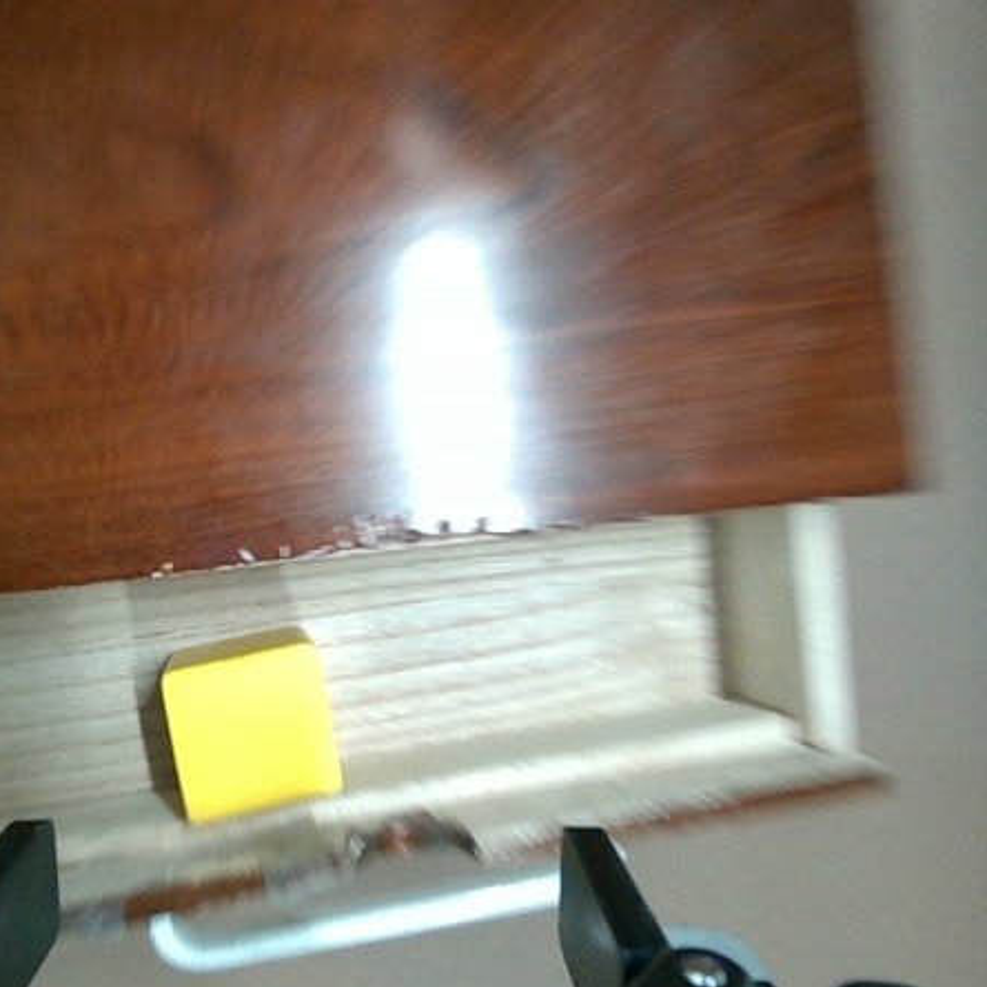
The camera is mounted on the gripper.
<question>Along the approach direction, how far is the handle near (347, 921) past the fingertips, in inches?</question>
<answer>4.7</answer>
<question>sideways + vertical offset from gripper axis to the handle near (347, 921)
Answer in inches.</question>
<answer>right: 0.1, then down: 3.4</answer>
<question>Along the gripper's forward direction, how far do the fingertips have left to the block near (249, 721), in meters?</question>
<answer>0.126</answer>
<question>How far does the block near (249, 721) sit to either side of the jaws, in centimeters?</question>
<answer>left: 3.0</answer>
